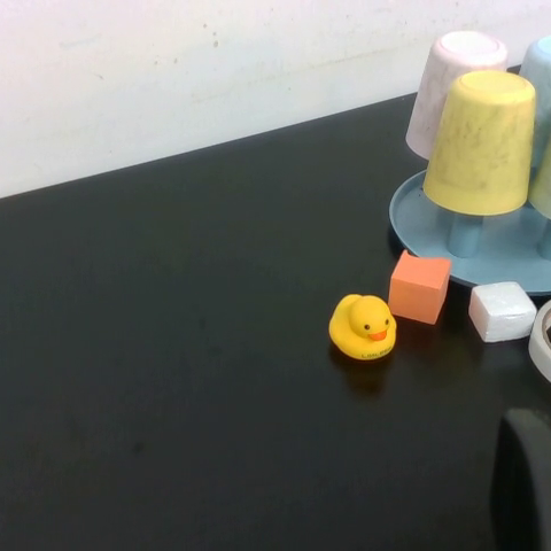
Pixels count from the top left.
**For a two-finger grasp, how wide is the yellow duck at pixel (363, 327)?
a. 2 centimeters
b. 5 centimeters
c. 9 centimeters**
b

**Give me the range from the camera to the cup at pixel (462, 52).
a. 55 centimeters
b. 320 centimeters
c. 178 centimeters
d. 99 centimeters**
a

